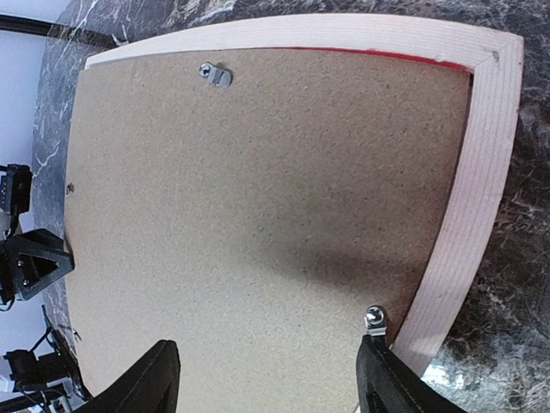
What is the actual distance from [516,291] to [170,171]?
17.5cm

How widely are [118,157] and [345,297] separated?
0.584 ft

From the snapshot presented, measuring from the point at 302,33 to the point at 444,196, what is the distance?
8.4cm

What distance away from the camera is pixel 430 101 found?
3.25 inches

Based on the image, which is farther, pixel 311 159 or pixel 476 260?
pixel 311 159

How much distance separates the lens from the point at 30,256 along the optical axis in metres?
0.238

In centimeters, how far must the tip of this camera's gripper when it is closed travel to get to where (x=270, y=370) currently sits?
4.2

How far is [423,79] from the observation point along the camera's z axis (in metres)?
0.083

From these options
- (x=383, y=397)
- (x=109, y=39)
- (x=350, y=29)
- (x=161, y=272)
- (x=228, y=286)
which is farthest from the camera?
(x=109, y=39)

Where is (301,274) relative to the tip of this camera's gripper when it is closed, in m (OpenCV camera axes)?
(0.013, -0.025, 0.021)

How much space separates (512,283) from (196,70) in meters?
0.176

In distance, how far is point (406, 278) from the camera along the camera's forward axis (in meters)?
0.091

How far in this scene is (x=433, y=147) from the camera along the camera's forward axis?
84 millimetres

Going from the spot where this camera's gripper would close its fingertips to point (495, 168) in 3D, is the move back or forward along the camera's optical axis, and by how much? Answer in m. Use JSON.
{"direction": "back", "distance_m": 0.022}

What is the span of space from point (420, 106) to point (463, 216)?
38 millimetres

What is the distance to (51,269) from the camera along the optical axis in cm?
24.4

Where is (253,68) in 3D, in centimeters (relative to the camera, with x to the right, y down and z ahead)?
(-0.6, -6.2, 12.2)

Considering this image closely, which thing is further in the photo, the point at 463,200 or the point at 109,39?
the point at 109,39

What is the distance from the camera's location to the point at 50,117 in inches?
15.73

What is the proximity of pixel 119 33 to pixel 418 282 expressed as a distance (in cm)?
31.5

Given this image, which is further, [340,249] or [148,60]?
[148,60]

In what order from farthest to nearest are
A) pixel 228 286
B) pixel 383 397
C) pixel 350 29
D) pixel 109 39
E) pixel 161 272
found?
pixel 109 39
pixel 161 272
pixel 228 286
pixel 350 29
pixel 383 397

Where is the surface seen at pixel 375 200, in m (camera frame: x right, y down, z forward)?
(0.037, -0.002, 0.096)

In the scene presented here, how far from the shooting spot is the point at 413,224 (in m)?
0.090

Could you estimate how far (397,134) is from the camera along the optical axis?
0.296 feet

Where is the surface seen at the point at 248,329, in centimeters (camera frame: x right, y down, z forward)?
(-0.9, 5.8, 13.2)

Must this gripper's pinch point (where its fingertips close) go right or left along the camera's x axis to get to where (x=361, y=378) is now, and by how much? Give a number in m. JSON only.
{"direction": "right", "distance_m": 0.034}
